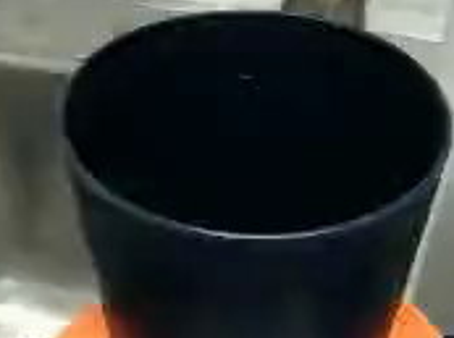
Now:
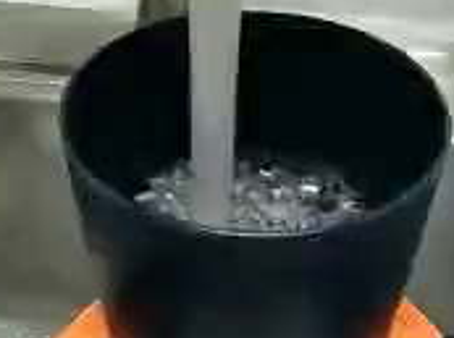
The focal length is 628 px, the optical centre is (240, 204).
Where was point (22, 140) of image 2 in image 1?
hidden
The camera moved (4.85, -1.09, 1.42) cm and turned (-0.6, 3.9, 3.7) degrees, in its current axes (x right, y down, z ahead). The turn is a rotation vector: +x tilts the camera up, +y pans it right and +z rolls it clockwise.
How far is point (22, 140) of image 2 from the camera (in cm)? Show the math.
In image 1: hidden, so can't triangulate
Depth by eye: about 37.3 cm
